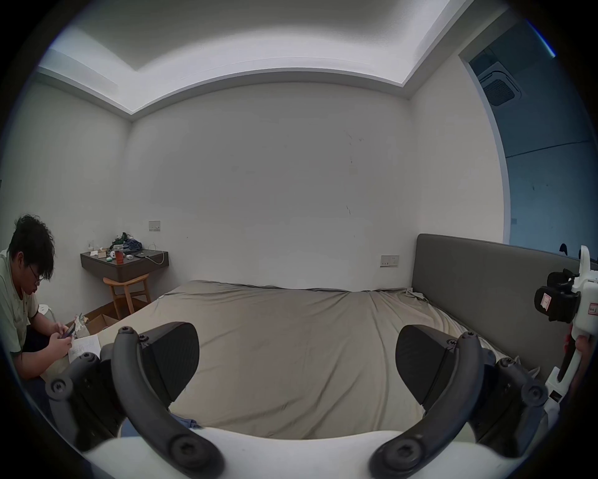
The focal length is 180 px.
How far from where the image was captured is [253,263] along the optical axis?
4.516 feet

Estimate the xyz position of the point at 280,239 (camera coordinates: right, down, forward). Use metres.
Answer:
(-0.146, -0.002, 1.355)

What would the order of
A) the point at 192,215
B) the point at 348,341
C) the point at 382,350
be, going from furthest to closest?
1. the point at 192,215
2. the point at 348,341
3. the point at 382,350

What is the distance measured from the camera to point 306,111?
124.2cm

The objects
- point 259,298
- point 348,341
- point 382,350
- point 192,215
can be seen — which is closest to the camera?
point 382,350

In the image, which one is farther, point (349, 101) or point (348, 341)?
point (349, 101)

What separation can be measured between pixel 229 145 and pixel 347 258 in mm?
1346

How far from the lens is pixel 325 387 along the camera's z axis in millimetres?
461

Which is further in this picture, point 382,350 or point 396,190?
point 396,190

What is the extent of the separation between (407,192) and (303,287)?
1.189m

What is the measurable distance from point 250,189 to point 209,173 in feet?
1.339

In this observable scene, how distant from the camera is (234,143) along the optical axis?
1275 mm

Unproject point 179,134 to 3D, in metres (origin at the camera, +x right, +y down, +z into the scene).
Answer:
(-1.153, -1.018, 1.260)

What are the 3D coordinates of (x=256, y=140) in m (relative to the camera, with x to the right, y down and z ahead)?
(-0.345, -0.808, 1.273)

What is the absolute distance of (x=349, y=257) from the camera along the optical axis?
4.484ft

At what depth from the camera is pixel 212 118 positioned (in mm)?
1247

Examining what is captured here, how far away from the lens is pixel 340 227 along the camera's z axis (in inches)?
52.87

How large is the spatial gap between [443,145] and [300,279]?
1560 millimetres

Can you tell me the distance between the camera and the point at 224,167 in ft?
4.258

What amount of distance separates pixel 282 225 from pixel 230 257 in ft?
1.668

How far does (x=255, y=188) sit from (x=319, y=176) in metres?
0.504

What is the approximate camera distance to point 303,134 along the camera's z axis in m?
1.266
